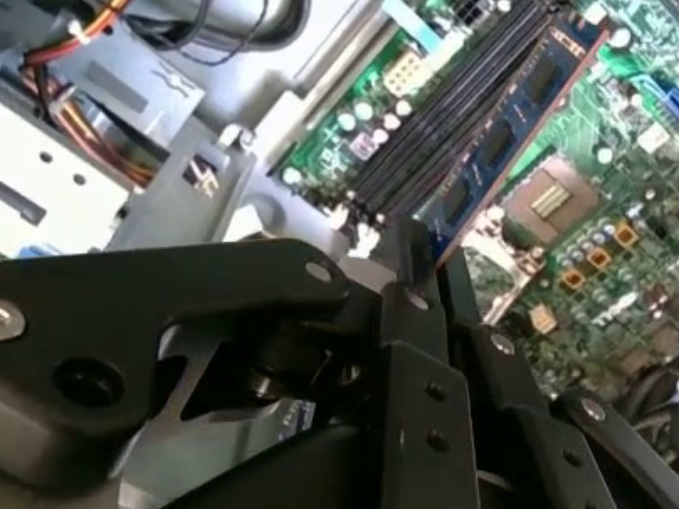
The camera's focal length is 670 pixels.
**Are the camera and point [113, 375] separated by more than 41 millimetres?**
yes

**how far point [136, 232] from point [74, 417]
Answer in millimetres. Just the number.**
182

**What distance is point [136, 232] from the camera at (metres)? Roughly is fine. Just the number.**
0.24

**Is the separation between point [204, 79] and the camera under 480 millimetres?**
yes

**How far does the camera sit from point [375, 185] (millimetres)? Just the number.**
340

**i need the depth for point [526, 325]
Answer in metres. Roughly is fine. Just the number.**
0.39

